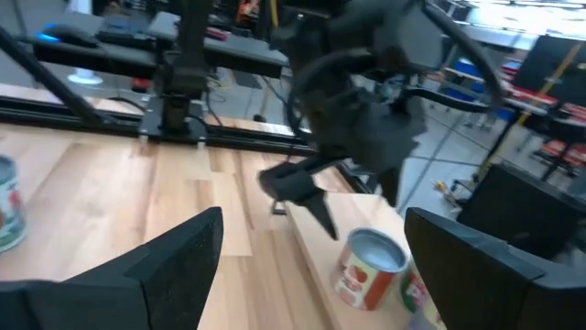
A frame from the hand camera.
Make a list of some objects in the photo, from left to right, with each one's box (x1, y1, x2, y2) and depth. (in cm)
- light wooden board: [0, 124, 332, 330]; 40.6 cm
- black computer mouse: [43, 24, 100, 48]; 79.0 cm
- tin can: [333, 228, 408, 311]; 29.2 cm
- tin can: [400, 263, 429, 313]; 31.6 cm
- black monitor: [512, 36, 586, 106]; 222.0 cm

